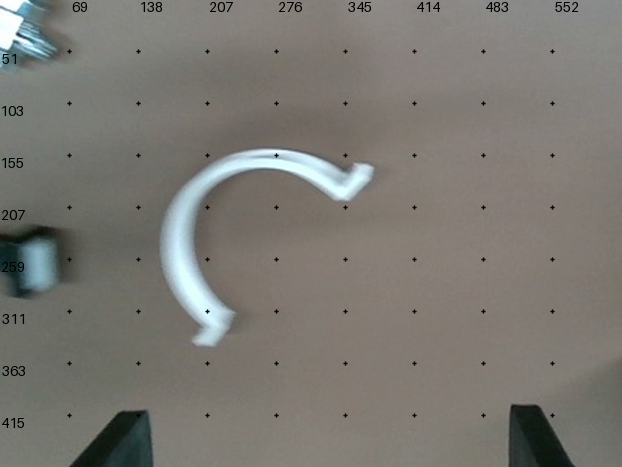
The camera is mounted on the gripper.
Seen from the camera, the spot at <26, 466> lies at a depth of 615 mm.
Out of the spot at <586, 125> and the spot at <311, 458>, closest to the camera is the spot at <586, 125>.
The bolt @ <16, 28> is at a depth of 435 mm.
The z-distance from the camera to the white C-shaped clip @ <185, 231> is 487 mm.
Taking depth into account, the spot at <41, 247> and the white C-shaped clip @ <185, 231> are 115 mm apart.
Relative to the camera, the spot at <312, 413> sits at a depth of 552 mm.
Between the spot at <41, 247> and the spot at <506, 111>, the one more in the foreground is the spot at <506, 111>.
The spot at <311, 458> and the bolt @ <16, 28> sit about 429 mm from each other.
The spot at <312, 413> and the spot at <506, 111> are 311 mm apart.
